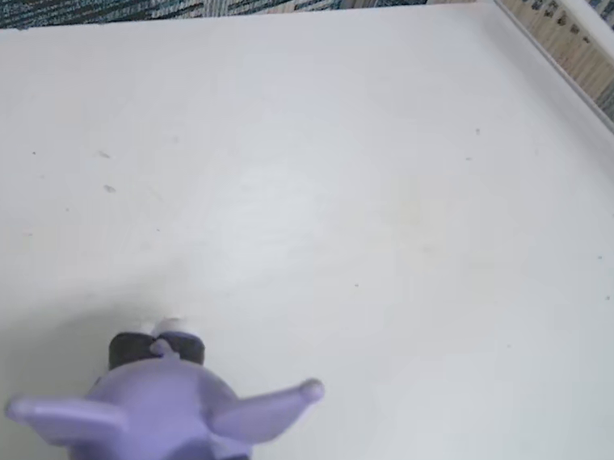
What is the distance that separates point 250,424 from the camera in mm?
93

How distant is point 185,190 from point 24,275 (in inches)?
2.23

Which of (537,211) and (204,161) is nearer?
(204,161)

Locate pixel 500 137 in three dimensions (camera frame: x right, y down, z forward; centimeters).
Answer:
(6.8, -3.2, 22.8)

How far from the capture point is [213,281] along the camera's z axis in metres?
0.155

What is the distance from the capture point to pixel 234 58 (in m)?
0.218

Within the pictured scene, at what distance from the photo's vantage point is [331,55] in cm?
23.5

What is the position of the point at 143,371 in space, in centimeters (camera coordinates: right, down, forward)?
(-3.1, 2.5, 9.7)

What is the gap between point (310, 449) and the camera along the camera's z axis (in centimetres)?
13.4

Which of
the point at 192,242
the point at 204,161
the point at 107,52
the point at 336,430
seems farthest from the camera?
the point at 107,52

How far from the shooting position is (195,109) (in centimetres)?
19.6

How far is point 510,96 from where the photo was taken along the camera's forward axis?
0.810 feet

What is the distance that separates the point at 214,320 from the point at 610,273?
13.0 centimetres

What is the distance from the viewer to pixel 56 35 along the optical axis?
0.655 feet

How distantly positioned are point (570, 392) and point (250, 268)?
92mm

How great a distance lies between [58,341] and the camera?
0.426ft

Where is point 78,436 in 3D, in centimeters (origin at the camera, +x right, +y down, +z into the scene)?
(-3.9, 3.3, 8.4)

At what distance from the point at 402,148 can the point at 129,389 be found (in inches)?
5.70

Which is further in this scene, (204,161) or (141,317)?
(204,161)

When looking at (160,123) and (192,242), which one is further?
(160,123)

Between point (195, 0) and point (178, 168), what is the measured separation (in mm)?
462

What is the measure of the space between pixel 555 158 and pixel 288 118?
100 millimetres

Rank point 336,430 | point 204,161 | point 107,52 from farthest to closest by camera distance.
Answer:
point 107,52
point 204,161
point 336,430
